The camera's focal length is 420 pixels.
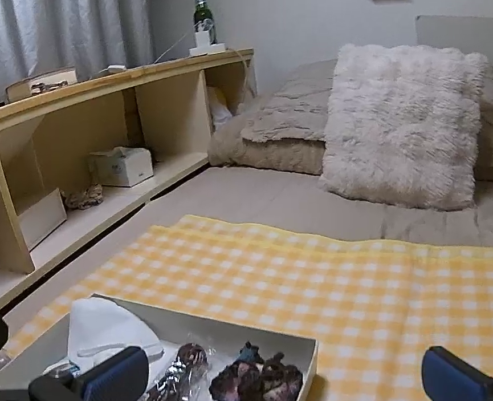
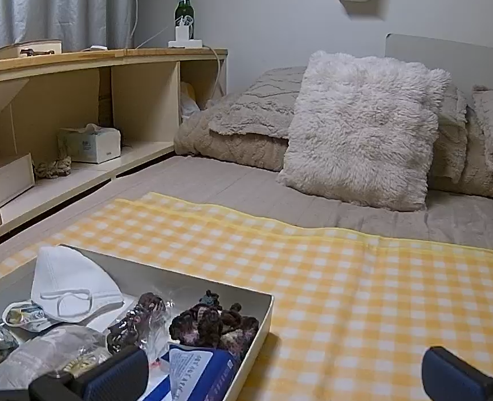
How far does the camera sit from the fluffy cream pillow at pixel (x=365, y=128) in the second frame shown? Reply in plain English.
Maybe 91.6 cm.

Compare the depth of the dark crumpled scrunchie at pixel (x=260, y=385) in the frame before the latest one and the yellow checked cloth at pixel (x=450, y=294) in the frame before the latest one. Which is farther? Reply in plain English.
That would be the yellow checked cloth.

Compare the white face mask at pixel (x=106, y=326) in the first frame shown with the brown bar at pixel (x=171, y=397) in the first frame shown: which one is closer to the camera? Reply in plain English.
That would be the brown bar.

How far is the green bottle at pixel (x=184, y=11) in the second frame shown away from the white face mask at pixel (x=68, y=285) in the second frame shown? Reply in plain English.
Just about 122.3 cm.

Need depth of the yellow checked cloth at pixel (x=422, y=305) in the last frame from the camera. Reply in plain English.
Maybe 52.7 cm.

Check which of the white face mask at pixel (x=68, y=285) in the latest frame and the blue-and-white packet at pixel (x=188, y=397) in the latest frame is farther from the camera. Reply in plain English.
The white face mask sits farther back.

